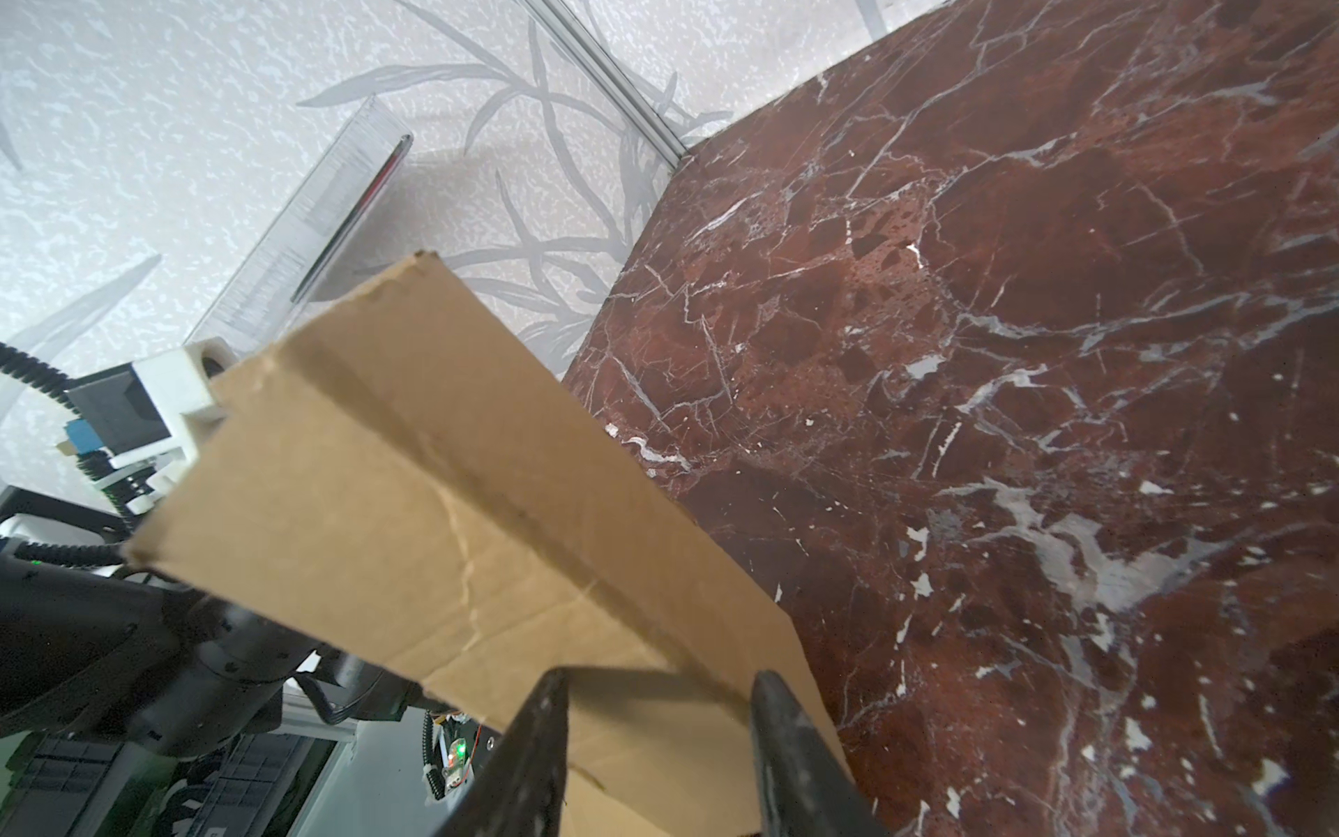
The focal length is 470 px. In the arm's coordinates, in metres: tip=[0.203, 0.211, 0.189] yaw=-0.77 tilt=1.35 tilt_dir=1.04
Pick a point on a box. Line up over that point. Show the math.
Box: pixel (411, 503)
Spot straight below the gripper: (660, 696)
Gap right in the image ≈ 0.005 m (measured parallel to the ground, though from here the point appears left of the landing spot)
Gap up in the image ≈ 0.013 m
Image right, in the arm's axes = (cos(yaw), sin(yaw)) = (cos(-0.77), sin(-0.77)) = (0.718, -0.696)
Image up, in the arm's axes = (-sin(yaw), cos(yaw)) = (0.696, 0.718)
Move = gap right * image right + gap up * image up = 0.005 * (0.718, -0.696) + 0.013 * (0.696, 0.718) = (0.013, 0.006) m
Goal = tip + move = (0.203, 0.211) + (0.013, 0.006) = (0.216, 0.217) m
Length of the move = sqrt(0.013^2 + 0.006^2) = 0.014 m
Lined up already (within 0.02 m)? 0.014 < 0.02, so yes
